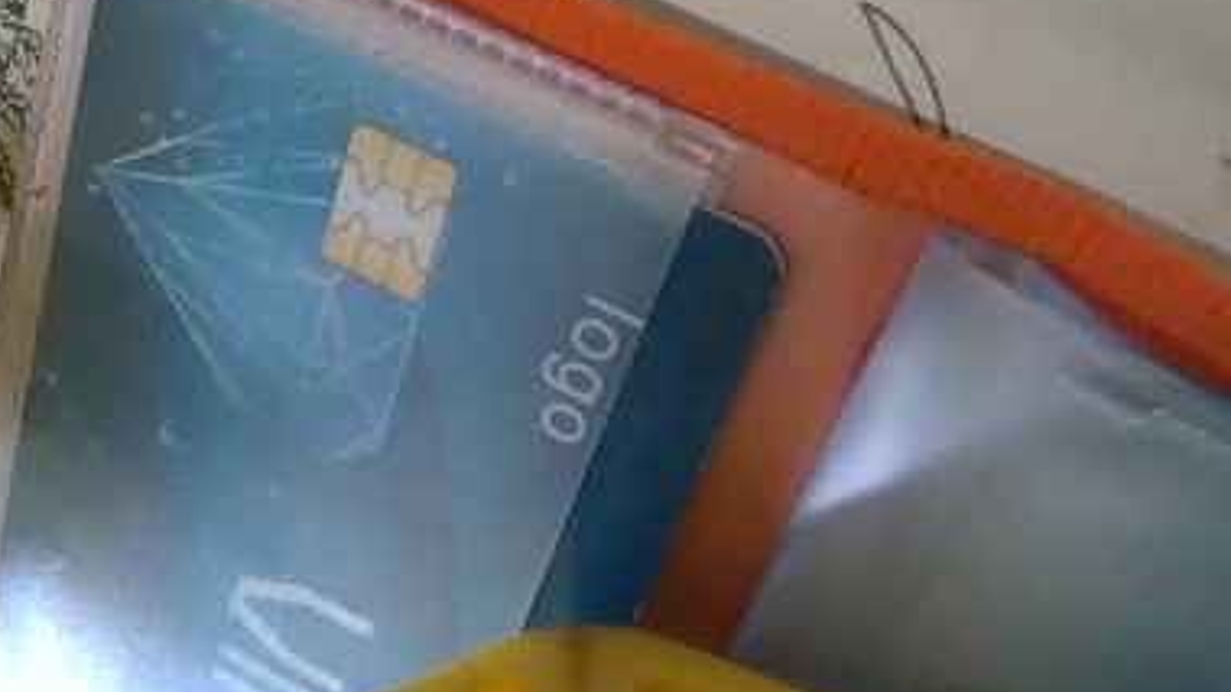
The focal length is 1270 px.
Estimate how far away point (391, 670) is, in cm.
10.0
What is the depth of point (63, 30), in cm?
10.2
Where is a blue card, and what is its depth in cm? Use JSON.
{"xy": [384, 371], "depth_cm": 9.3}
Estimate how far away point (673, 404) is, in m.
0.084
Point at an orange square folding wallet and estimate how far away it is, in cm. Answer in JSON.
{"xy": [1044, 501], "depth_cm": 7.4}
